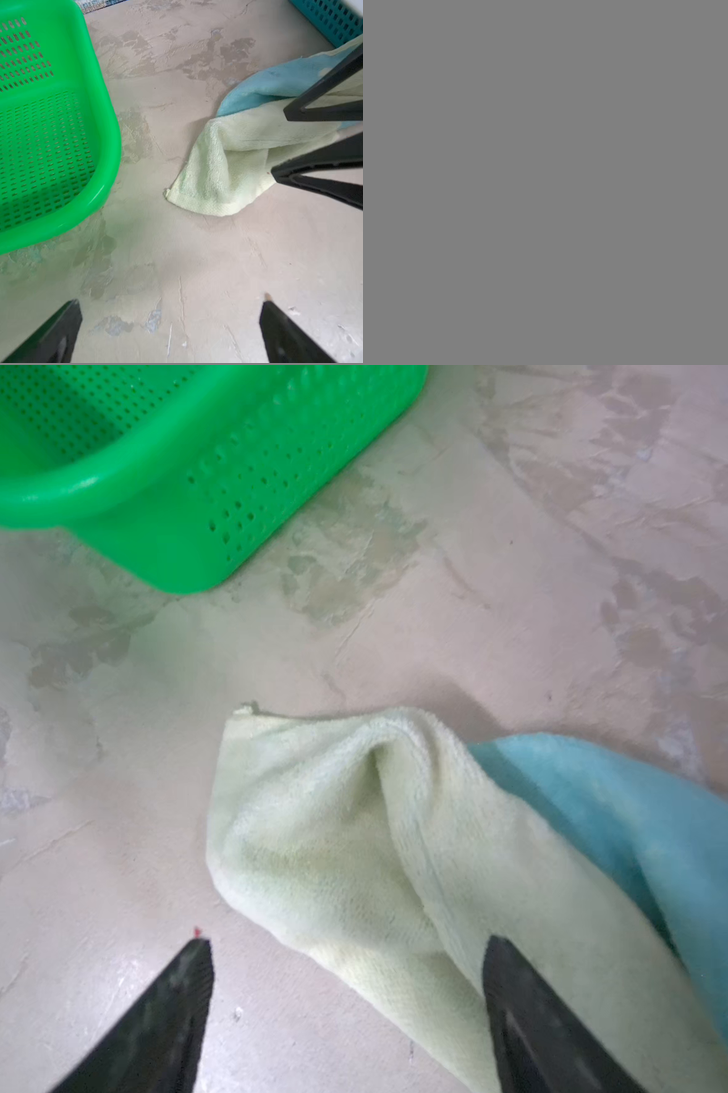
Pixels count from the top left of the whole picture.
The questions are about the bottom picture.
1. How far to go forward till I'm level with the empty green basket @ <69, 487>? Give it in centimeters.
7.5 centimeters.
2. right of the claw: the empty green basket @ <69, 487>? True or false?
False.
